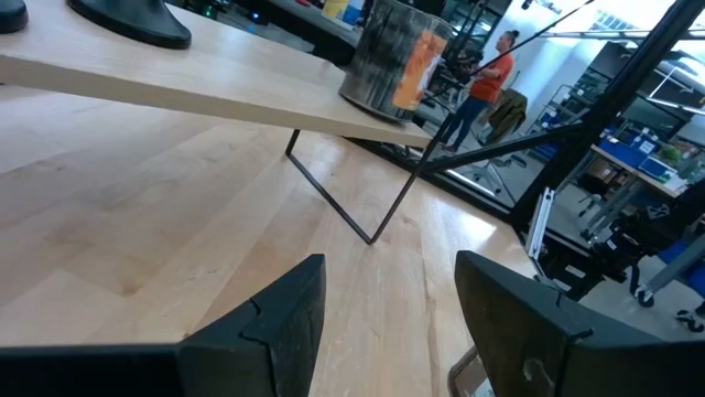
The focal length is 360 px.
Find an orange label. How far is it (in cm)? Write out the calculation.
Location: (424, 58)
Edges: (403, 107), (435, 34)
Span in the image = √((435 - 403)² + (107 - 34)²) = 80 px
Actual span ≈ 6.0 cm
Depth = focal length × actual span / span in the image = 360 × 6.0 / 80 = 27.0 cm
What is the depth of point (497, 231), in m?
0.69
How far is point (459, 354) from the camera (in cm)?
33.8
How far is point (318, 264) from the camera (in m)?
0.10
